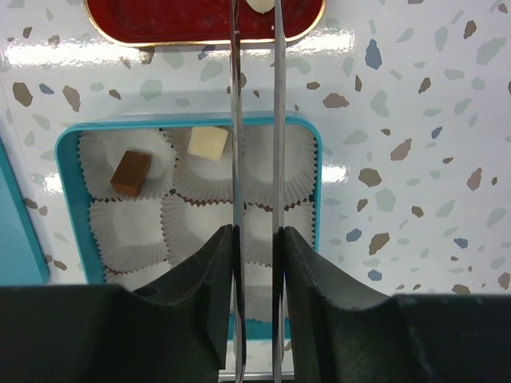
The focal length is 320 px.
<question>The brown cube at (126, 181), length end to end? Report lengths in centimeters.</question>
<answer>approximately 3.9 cm</answer>
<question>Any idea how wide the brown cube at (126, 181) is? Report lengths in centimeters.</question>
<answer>approximately 2.2 cm</answer>
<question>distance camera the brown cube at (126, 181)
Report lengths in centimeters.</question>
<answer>approximately 24.2 cm</answer>
